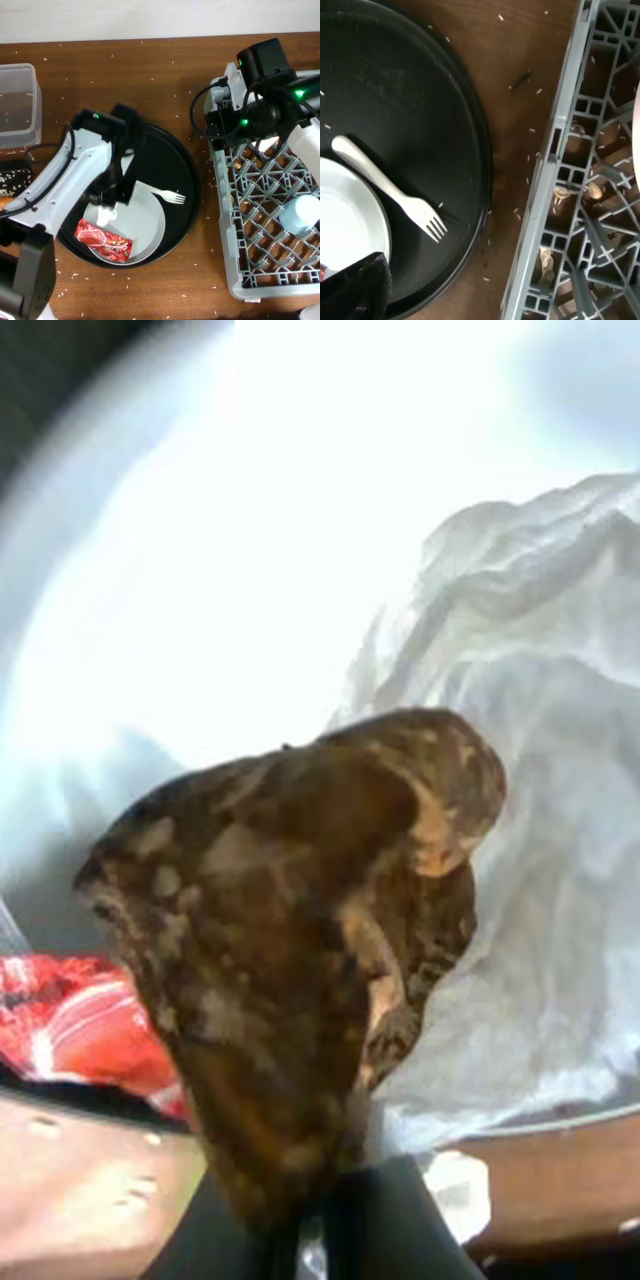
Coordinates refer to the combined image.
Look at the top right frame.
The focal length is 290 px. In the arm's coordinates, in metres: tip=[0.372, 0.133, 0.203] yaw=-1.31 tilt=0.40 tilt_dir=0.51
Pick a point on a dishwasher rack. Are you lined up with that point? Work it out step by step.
Dishwasher rack: at (547, 193)
Where the gripper would land: (533, 205)
Offset right in the picture ≈ 0.010 m
Offset up in the picture ≈ 0.009 m
Picture right, in the arm's axes = (cos(yaw), sin(yaw)) = (cos(-1.31), sin(-1.31)) = (0.258, -0.966)
Picture up, in the arm's axes = (-sin(yaw), cos(yaw)) = (0.966, 0.258)
Move = offset right × picture right + offset up × picture up = 0.010 × (0.258, -0.966) + 0.009 × (0.966, 0.258) = (0.011, -0.007) m
New position = tip + move = (0.372, 0.133) + (0.011, -0.007) = (0.383, 0.126) m
Distance to move = √(0.011² + (-0.007)²) = 0.013 m
Lined up (within 0.02 m)? 0.013 < 0.02, so yes
